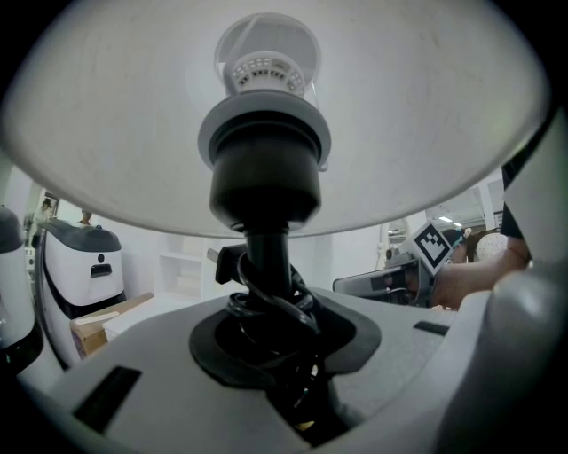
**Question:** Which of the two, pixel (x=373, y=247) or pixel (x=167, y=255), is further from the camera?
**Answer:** pixel (x=373, y=247)

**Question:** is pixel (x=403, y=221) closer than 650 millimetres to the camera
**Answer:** No.

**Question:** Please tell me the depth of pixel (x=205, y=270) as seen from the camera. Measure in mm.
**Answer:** 617

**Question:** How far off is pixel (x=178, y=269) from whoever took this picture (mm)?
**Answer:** 758

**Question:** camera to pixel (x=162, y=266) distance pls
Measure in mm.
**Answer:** 582

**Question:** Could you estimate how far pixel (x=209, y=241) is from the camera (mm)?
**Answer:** 659

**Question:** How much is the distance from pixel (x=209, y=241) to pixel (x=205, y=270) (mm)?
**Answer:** 156

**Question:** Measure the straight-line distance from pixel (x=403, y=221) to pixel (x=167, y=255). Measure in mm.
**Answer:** 2184

